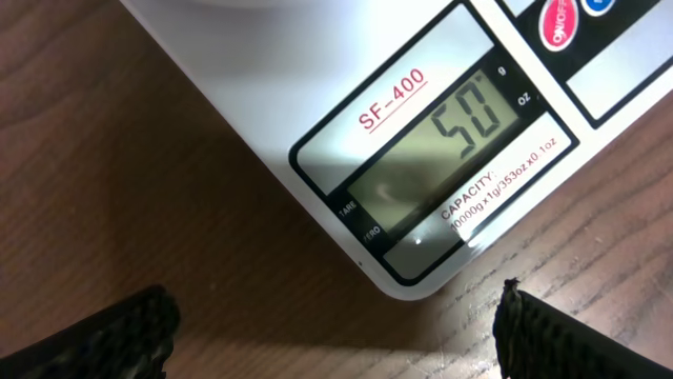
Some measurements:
Between the display seen at (436, 158) and the point at (130, 177), the one lying at greater depth is the point at (130, 177).
Between the point at (68, 85) and the point at (229, 121), the one lying at greater depth is the point at (68, 85).
Between the point at (225, 202) and the point at (549, 85), the one lying at greater depth is the point at (225, 202).
Between the point at (265, 116) and the point at (417, 312), the one lying at greater depth is the point at (417, 312).
Going straight from the point at (549, 85) to the display seen at (436, 158) covers 3.9 centimetres.
The segment joining the point at (265, 116) and the point at (130, 177) has a length of 6.5 centimetres.
